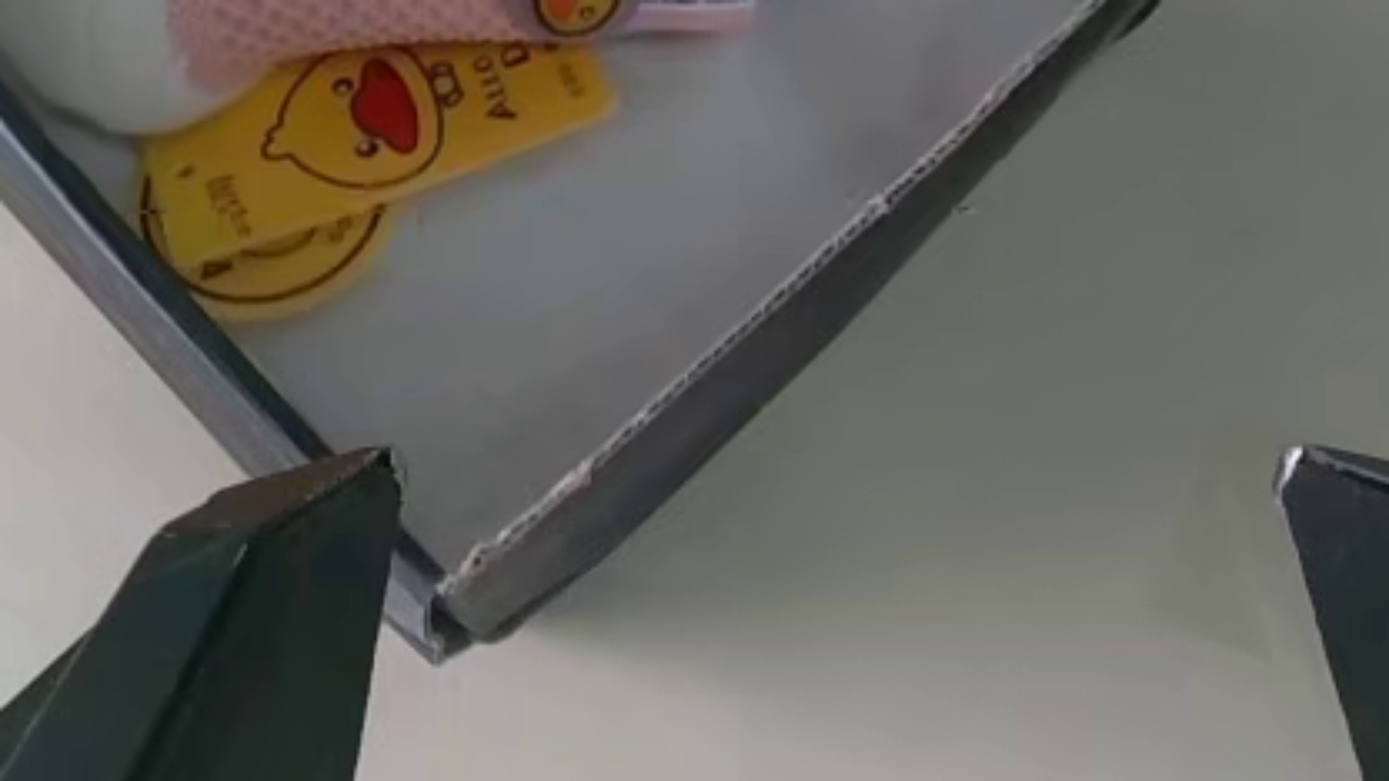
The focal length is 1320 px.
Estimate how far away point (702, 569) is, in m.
0.23
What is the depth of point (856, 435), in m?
0.24
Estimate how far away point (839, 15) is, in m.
0.25
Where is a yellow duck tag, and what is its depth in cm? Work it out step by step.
Location: (342, 135)
Opposite edges: (155, 197), (589, 52)
Size in the image = √((589 - 155)² + (197 - 52)²) = 458 px
Real size ≈ 7.4 cm
Depth = focal length · real size / size in the image = 1320 · 7.4 / 458 = 21.3 cm
